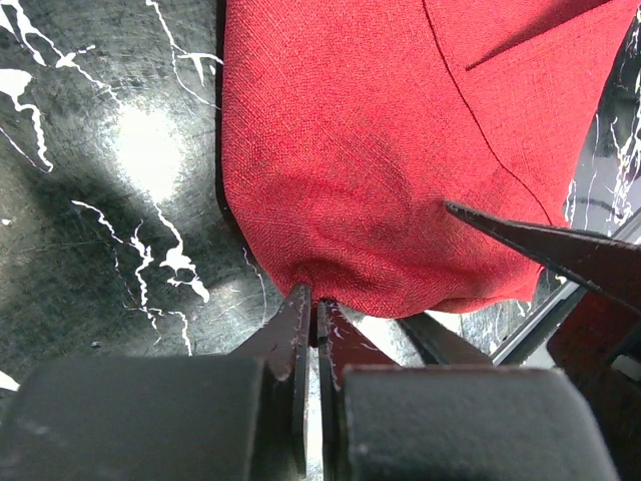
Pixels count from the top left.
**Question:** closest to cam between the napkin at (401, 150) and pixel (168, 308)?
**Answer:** Pixel (168, 308), by the look of it.

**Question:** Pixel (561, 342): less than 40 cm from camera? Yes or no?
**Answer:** Yes

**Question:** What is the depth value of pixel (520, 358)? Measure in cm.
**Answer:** Roughly 34 cm from the viewpoint.

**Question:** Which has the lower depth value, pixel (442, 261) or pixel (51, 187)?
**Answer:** Pixel (51, 187) is in front.

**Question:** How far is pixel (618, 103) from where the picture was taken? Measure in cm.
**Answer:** Maybe 32 cm.

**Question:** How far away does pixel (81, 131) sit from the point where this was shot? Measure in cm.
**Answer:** I'd estimate 12 cm.

